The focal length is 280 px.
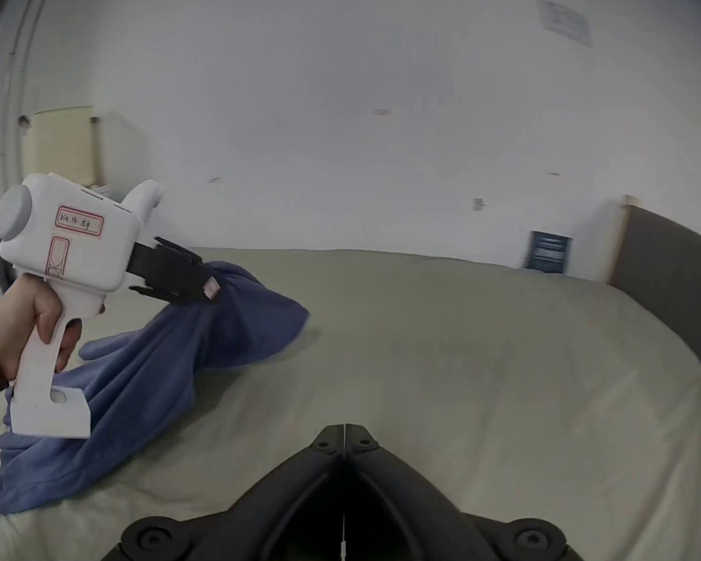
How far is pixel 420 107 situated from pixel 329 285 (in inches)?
25.19

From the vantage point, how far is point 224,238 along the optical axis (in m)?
1.06

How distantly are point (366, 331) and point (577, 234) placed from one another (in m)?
0.91

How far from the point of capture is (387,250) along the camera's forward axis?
3.141ft

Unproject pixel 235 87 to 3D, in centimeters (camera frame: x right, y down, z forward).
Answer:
(-41.8, -73.7, 81.7)

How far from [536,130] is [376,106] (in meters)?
0.54

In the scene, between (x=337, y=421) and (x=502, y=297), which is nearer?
(x=337, y=421)

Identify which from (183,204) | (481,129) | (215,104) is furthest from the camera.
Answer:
(183,204)

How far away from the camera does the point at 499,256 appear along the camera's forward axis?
89.0cm

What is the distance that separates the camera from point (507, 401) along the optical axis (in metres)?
0.32

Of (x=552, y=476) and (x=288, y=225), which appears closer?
(x=552, y=476)

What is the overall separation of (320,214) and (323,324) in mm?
560

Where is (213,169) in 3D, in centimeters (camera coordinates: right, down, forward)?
(-53.8, -45.2, 96.0)

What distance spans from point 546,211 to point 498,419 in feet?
2.71

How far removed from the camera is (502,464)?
0.23 metres

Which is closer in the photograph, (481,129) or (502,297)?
(502,297)

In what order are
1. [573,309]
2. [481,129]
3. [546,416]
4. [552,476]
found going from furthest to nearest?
[481,129] → [573,309] → [546,416] → [552,476]

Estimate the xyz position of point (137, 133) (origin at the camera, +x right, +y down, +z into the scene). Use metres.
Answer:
(-0.997, -0.742, 0.943)

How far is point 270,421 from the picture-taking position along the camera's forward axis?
296mm

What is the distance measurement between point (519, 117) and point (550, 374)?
0.80 metres

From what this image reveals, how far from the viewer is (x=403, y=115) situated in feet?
2.56

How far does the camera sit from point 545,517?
0.529 feet

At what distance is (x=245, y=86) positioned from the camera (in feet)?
2.67
